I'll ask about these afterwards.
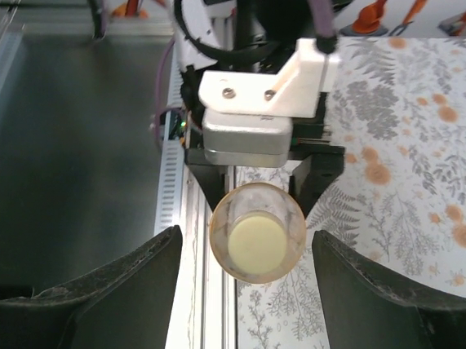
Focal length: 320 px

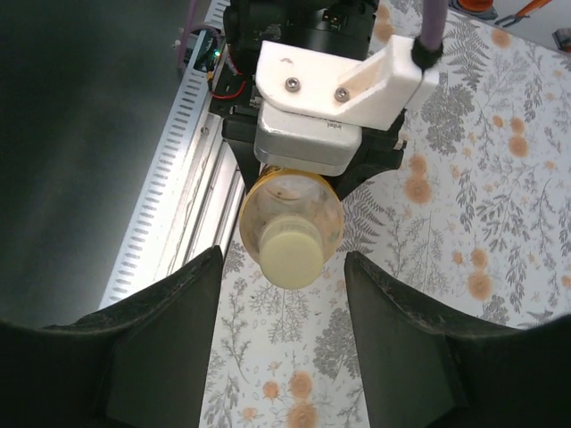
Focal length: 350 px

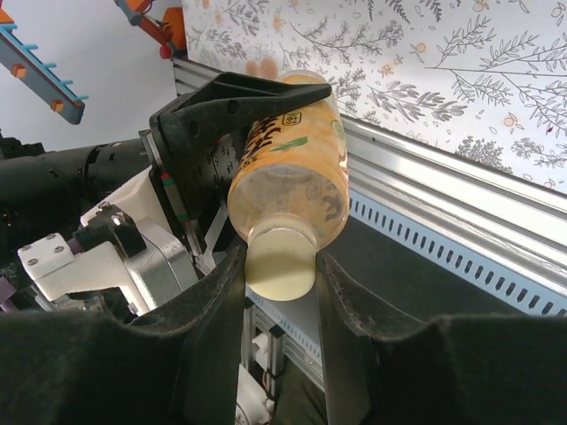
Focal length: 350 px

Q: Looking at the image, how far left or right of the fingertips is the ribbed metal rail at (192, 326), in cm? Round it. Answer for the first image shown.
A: 8 left
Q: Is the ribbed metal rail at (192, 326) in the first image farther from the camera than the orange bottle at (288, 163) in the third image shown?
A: Yes
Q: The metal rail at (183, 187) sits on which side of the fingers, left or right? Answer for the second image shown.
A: left
